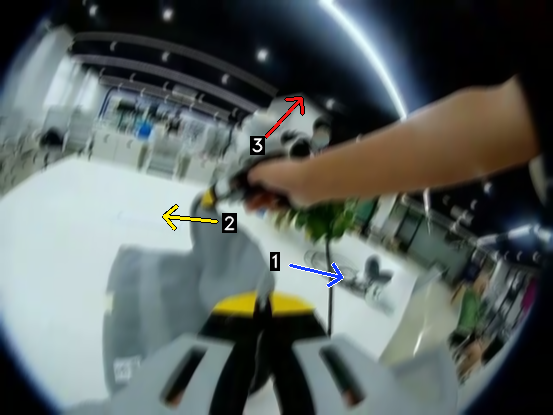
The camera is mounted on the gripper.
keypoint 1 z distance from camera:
623 mm
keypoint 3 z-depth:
3105 mm
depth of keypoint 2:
529 mm
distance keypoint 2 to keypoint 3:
3529 mm
